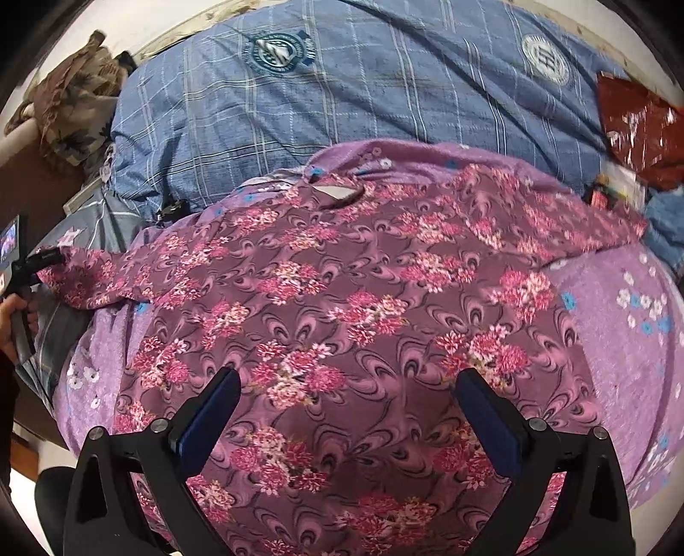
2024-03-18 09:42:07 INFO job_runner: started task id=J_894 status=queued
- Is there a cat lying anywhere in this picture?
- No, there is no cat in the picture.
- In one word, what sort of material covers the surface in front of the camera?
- Fabric
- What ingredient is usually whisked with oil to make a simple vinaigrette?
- Vinegar
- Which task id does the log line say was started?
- J_894
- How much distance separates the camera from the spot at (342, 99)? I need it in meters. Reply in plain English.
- The camera's distance to the spot at (342, 99) comes out to 0.357 metres.
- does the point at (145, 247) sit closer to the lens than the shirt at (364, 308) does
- No
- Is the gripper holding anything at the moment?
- No, nothing
